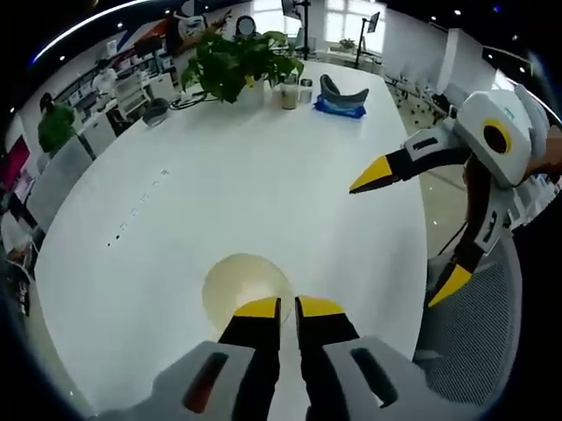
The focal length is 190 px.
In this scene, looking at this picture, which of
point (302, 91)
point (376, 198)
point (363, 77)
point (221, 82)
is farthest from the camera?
point (363, 77)

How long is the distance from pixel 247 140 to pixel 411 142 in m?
0.405

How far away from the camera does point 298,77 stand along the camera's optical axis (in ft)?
1.738

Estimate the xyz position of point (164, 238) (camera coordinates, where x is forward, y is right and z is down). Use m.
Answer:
(0.290, -0.225, 0.051)

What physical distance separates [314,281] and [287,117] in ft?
1.631

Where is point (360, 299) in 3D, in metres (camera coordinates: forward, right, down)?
(0.237, 0.111, 0.132)

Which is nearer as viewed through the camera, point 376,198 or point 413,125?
point 376,198

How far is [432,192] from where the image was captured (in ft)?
4.773

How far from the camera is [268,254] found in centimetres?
28.1

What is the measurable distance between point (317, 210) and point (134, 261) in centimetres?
36.5

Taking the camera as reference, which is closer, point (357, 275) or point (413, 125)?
point (357, 275)

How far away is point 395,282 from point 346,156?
30.8 centimetres

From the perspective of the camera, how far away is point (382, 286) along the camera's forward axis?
0.809 feet

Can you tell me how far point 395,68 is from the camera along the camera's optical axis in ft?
9.668

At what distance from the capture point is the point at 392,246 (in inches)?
11.25

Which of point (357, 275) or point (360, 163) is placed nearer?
point (357, 275)

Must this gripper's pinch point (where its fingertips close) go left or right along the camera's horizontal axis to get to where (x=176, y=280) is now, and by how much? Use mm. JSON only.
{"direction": "left", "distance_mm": 174}

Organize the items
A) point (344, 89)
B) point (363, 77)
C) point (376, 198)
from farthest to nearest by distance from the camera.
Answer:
point (363, 77)
point (344, 89)
point (376, 198)

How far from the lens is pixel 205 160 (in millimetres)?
413

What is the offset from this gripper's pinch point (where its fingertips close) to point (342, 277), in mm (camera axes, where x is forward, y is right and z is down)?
(135, 88, 50)

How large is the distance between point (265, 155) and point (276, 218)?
0.178 meters

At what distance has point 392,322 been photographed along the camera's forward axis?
211 mm

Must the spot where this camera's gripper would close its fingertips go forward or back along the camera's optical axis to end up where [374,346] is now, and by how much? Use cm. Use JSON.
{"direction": "back", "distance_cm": 7.7}

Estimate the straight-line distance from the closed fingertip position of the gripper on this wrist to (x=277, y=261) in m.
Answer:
0.153

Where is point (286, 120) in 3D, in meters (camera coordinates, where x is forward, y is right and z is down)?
(0.527, 0.004, -0.279)

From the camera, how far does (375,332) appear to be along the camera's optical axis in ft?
0.672

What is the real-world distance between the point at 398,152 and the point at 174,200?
0.396 m
